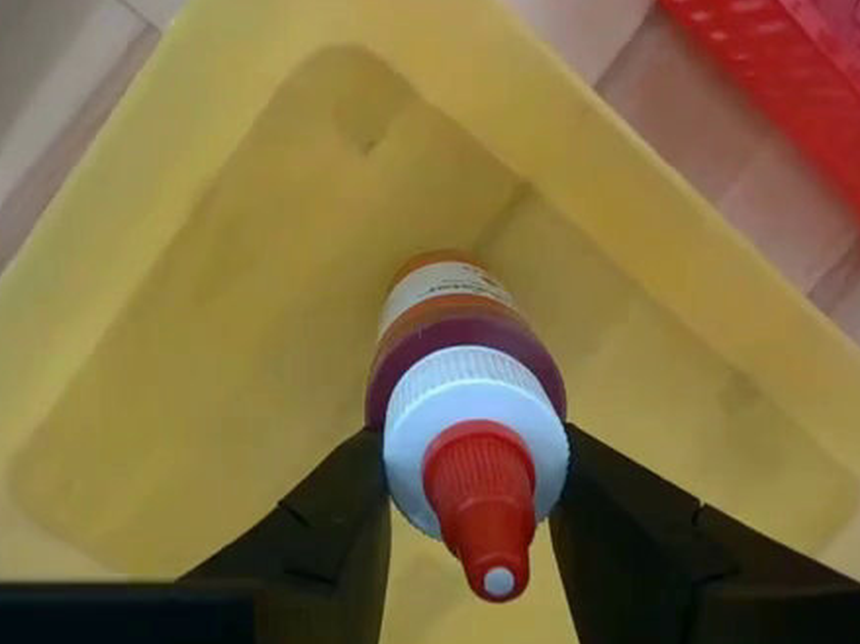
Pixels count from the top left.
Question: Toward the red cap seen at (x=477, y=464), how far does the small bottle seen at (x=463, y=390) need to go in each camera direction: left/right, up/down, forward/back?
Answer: right 0.1cm, then down 0.9cm, then back 0.7cm

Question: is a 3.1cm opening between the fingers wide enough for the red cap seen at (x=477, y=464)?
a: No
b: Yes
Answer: b: Yes

